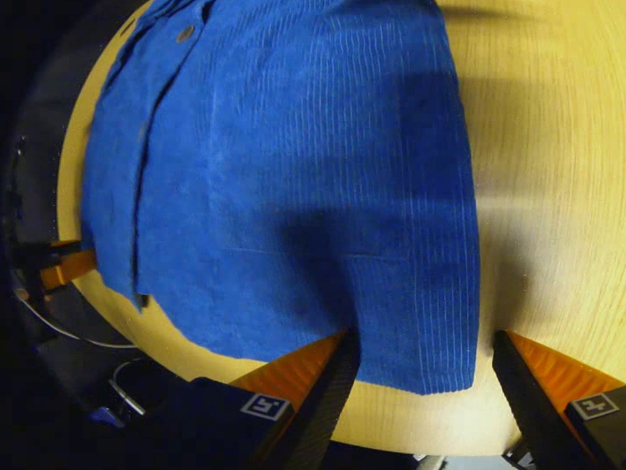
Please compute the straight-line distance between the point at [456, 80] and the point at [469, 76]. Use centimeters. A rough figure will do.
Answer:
1
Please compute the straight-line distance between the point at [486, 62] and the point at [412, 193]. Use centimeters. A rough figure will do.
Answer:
9
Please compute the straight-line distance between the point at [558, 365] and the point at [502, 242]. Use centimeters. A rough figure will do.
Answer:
7
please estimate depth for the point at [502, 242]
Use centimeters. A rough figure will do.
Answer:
11
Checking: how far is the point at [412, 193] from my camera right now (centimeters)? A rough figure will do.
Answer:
12
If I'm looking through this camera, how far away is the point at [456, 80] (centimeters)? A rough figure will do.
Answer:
11
